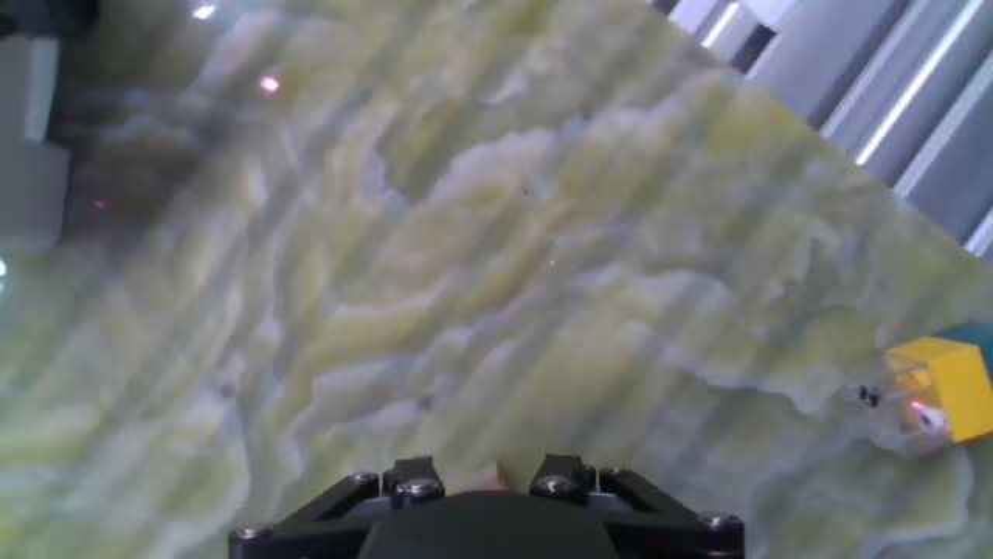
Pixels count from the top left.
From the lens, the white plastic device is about 0.26m away.
